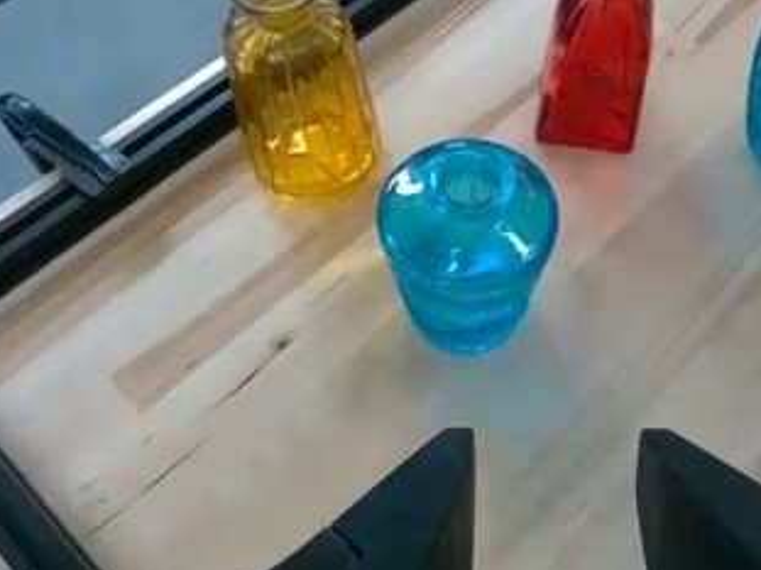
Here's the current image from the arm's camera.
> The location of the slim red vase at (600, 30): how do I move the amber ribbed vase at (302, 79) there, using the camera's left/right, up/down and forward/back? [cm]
right: 12.9; up: 2.9; forward: 2.2
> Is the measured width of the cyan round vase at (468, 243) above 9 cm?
No.
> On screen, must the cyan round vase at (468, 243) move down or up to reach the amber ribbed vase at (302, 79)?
up
